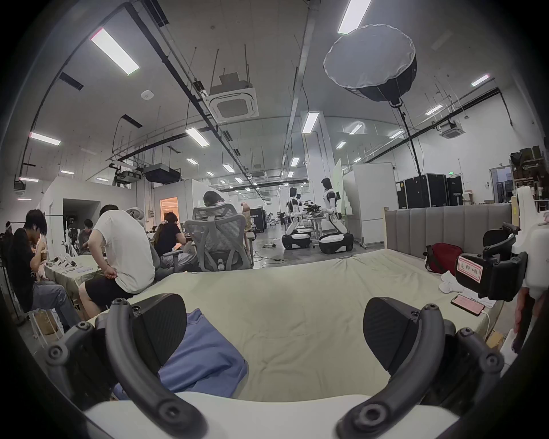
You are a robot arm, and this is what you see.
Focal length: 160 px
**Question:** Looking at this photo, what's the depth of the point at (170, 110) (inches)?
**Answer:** 150 inches

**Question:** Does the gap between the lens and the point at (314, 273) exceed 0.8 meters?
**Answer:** Yes

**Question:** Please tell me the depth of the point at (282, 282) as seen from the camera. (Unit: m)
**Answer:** 0.95 meters

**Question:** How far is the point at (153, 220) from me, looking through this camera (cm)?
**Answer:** 634 centimeters

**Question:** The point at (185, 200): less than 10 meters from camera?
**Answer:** Yes

